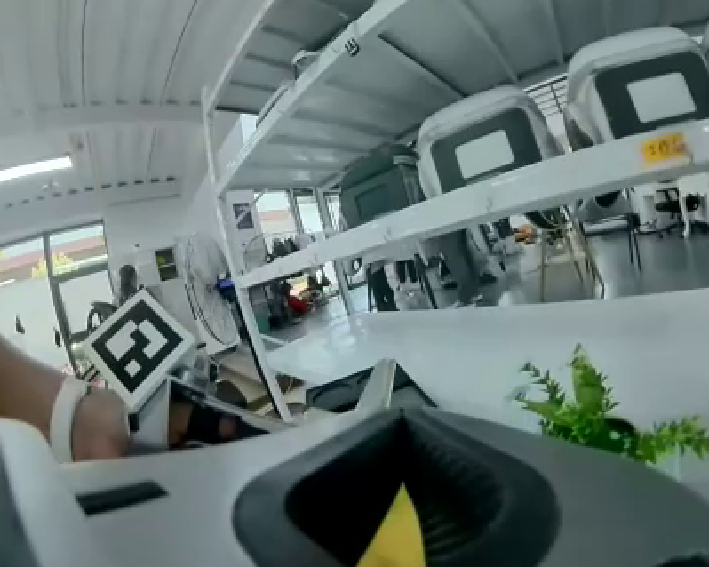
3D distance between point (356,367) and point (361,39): 33.2 inches.
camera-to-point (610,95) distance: 10.6 inches.
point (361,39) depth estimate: 16.9 inches.
